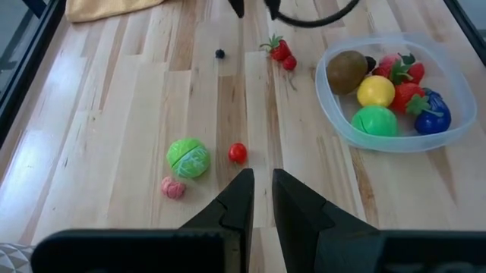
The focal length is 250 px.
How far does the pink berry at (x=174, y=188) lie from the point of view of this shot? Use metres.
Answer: Around 0.287 m.
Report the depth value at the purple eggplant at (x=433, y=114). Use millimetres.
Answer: Around 290 mm.
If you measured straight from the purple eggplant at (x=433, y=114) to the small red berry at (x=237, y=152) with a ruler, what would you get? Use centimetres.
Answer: Around 23.9 cm.
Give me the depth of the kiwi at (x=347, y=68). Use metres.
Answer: Around 0.315 m.
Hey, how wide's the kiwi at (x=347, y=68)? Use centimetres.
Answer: Around 5.3 cm.
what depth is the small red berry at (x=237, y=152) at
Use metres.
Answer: Around 0.301 m.
